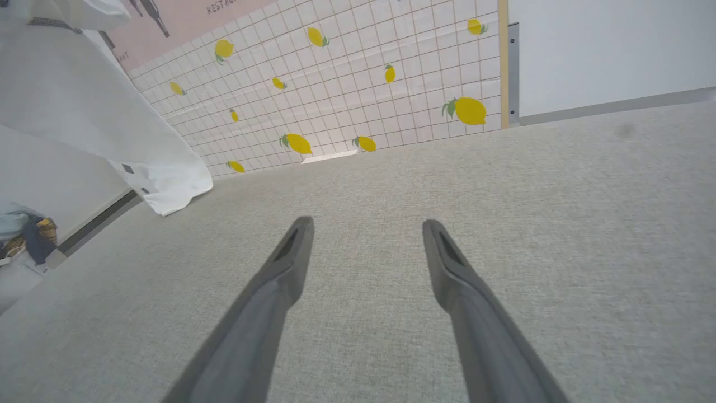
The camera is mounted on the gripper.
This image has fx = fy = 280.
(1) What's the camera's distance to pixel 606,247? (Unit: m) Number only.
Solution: 0.163
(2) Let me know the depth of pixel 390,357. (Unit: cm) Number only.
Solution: 15.3
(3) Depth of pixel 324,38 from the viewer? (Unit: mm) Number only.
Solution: 778
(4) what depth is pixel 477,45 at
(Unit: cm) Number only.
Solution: 69.2
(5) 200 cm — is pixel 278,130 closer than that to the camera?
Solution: Yes.
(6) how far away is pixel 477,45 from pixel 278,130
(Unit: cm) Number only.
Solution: 68.3
